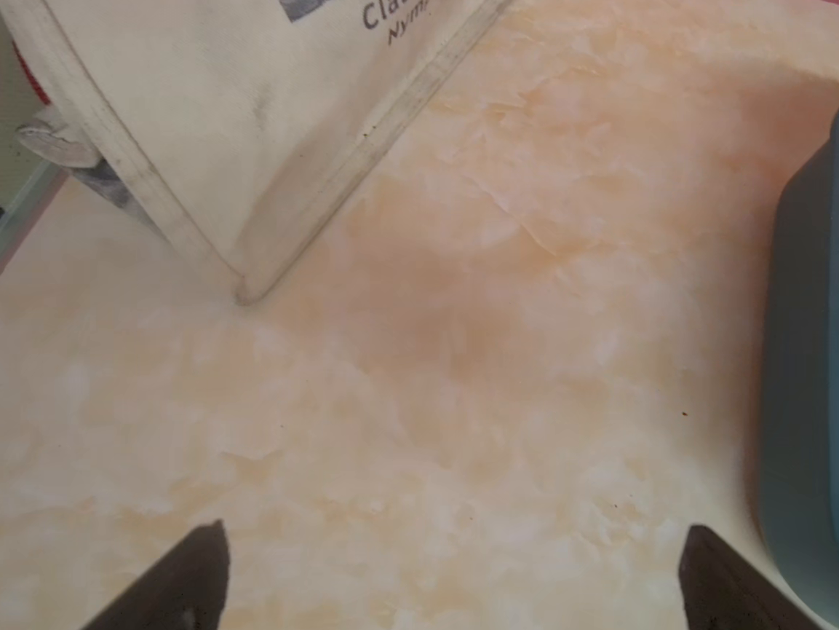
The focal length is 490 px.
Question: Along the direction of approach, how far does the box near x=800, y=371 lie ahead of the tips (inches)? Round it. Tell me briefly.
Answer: 4 in in the pointing direction.

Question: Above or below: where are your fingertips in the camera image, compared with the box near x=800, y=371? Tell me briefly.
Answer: In the camera image, the fingertips are below the box near x=800, y=371.

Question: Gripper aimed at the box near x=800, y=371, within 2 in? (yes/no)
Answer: no

